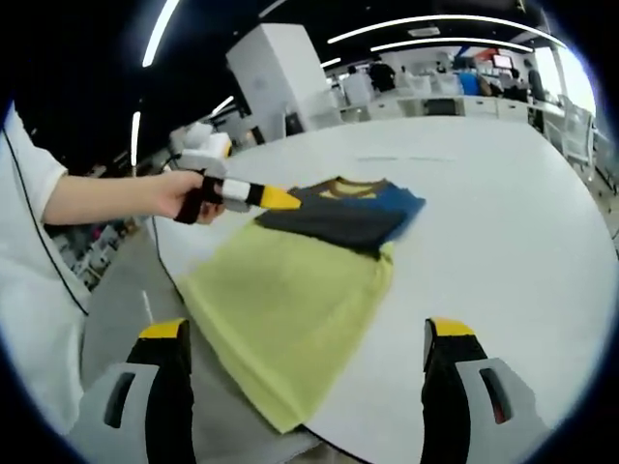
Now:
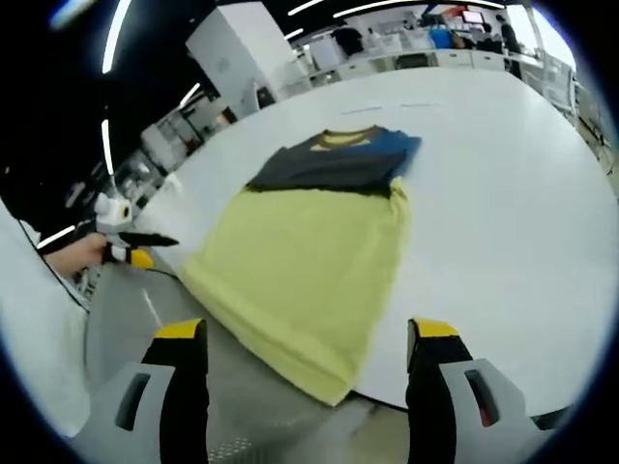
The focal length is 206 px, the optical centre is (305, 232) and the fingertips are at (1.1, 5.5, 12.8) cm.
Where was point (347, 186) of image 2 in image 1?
[343, 241]
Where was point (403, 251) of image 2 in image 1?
[376, 314]
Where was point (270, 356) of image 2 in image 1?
[240, 377]
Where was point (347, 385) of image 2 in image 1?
[298, 419]
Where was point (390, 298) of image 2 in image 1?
[354, 354]
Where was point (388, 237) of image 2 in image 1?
[365, 299]
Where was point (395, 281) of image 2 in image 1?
[362, 340]
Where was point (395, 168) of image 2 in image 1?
[389, 231]
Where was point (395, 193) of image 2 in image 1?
[382, 258]
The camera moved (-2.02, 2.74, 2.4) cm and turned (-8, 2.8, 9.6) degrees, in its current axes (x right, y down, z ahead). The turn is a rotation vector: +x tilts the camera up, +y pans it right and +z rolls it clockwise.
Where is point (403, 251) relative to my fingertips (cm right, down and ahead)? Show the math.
In image 1: (376, 314)
Lens distortion: small
Corrected for the turn = (376, 314) rotated by (8, -2.8, -9.6) degrees = (372, 270)
Shift in x = 372 − 403 = -31 px
Pixels from centre = 372 − 305 = 67 px
Depth = (focal length × move right − pixels from centre × move ahead) / shift = (206 × (-2.02) − 67 × 2.4) / (-31) = (-416.12 − 160.8) / (-31) = -576.92 / (-31) = 18.6 cm
Right of the camera ≈ 9.6 cm
Down from the camera ≈ 1.9 cm
Offset = (right, down, depth) − fingertips = (9.6, 1.9, 18.6) − (1.1, 5.5, 12.8) = (8.5, -3.6, 5.8) cm
Would closing now pinch that exact spot? no
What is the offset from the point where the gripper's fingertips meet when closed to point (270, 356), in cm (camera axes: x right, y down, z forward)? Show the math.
In image 1: (240, 377)
Lens distortion: too large to triangulate
Depth by eye ≈ 17.7 cm
Right of the camera ≈ -3.5 cm
Down from the camera ≈ 12.4 cm
Offset = (right, down, depth) − fingertips = (-3.5, 12.4, 17.7) − (1.1, 5.5, 12.8) = (-4.6, 6.9, 4.9) cm
Would closing now pinch that exact spot? no
